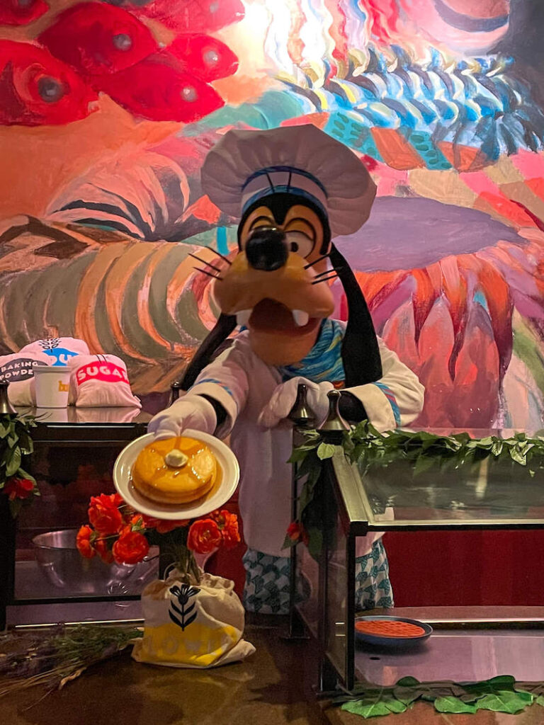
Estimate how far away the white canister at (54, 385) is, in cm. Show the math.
Opposite edges: (51, 366), (51, 409)
True span: about 9.7 cm
Span in pixels = 409 - 366 = 43 px
Focal length: about 740 px
Depth = focal length * true span / span in pixels = 740 * 9.7 / 43 = 166.9 cm
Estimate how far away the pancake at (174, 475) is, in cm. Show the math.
Opposite edges: (130, 470), (218, 470)
True span: about 13.8 cm
Span in pixels = 218 - 130 = 88 px
Depth = focal length * true span / span in pixels = 740 * 13.8 / 88 = 116.0 cm
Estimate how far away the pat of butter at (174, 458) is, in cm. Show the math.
Opposite edges: (164, 459), (188, 459)
True span: about 3.7 cm
Span in pixels = 188 - 164 = 24 px
Depth = focal length * true span / span in pixels = 740 * 3.7 / 24 = 114.1 cm
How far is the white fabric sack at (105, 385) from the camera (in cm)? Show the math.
Opposite edges: (70, 398), (138, 398)
True span: about 19.8 cm
Span in pixels = 138 - 70 = 68 px
Depth = focal length * true span / span in pixels = 740 * 19.8 / 68 = 215.5 cm
